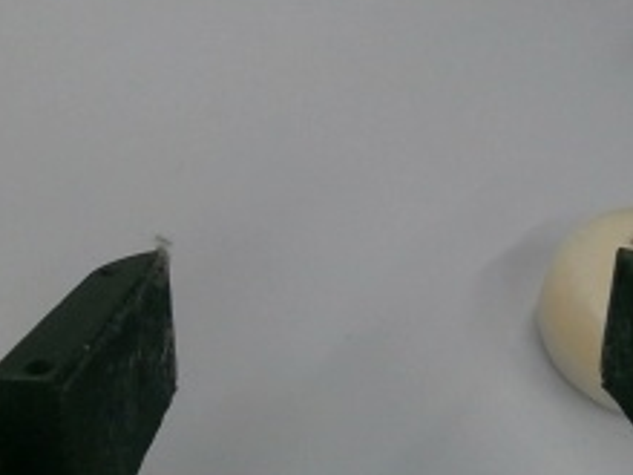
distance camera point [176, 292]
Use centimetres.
approximately 22.9 centimetres
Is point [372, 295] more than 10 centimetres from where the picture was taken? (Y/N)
Y
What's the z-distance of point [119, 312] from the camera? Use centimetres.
approximately 8.1 centimetres
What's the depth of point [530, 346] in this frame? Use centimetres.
approximately 21.2 centimetres
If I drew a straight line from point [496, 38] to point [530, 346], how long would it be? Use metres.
approximately 0.186 metres
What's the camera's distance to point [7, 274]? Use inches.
approximately 9.3 inches
